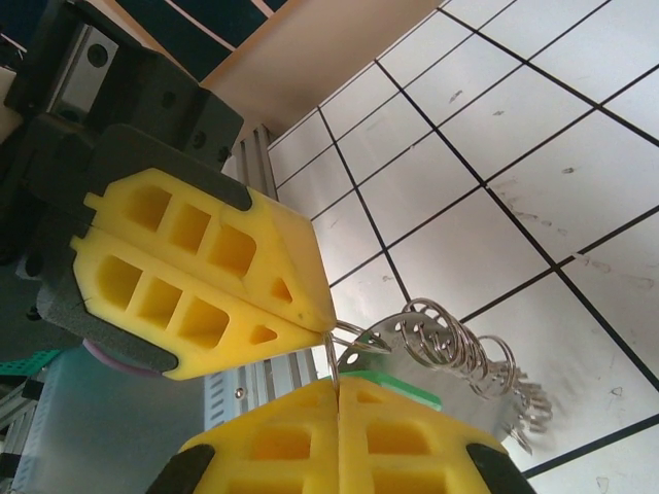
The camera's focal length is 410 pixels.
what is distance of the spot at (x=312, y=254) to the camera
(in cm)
Its depth is about 11.0 centimeters.
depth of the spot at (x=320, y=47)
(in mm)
592 millimeters, roughly.
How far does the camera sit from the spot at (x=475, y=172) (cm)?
Depth: 35.0 centimeters.
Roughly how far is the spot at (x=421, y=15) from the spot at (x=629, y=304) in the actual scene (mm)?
Just about 465 millimeters.
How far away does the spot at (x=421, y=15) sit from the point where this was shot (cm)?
Looks like 54.0 centimeters.
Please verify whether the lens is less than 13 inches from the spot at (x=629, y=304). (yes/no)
Yes.
